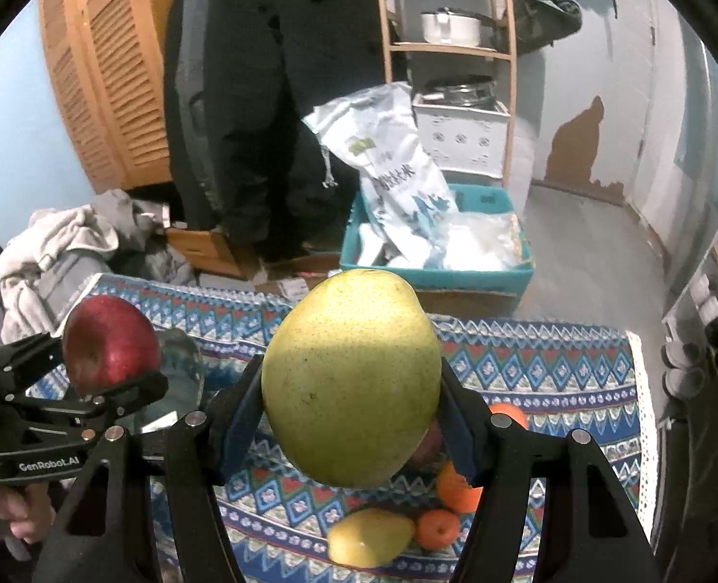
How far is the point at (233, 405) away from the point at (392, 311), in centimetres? ~5.8cm
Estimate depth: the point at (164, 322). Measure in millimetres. The depth is 441mm.
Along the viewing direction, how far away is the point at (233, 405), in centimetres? Its depth is about 7.9cm.
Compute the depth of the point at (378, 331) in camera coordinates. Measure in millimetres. Maybe 87mm.
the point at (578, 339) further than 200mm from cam Yep
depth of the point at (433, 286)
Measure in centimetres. I'd say 49.8cm.
